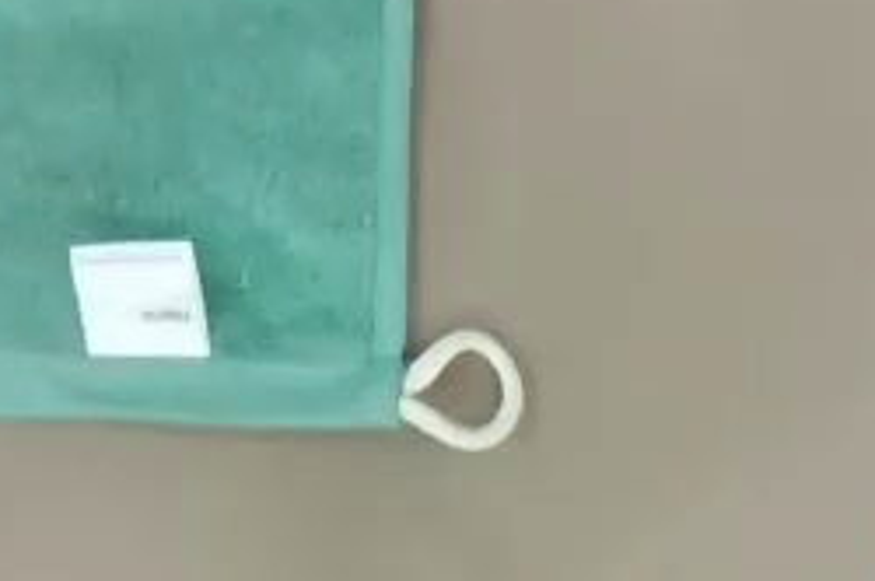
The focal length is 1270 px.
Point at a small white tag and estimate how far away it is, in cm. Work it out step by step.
Location: (138, 292)
Edge pixels: (140, 243), (140, 355)
Span in the image = 355 − 243 = 112 px
Actual span ≈ 2.9 cm
Depth = focal length × actual span / span in the image = 1270 × 2.9 / 112 = 32.9 cm
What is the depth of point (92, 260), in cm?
32.0
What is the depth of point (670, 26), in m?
0.296
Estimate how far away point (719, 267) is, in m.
0.306
